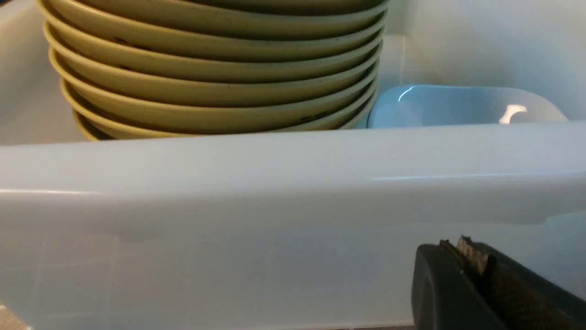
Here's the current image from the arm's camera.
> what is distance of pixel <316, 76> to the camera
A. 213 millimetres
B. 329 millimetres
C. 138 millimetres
A
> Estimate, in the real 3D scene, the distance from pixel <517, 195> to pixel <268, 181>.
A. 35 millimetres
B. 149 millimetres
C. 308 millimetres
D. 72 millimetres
D
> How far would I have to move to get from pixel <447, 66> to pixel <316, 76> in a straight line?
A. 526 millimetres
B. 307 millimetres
B
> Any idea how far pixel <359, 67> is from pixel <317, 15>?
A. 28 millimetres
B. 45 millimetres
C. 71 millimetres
B
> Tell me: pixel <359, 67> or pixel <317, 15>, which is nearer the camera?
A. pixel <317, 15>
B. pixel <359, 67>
A
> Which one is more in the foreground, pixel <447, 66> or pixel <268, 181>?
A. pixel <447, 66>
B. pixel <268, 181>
B
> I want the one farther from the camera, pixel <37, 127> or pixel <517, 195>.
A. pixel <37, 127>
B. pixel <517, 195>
A
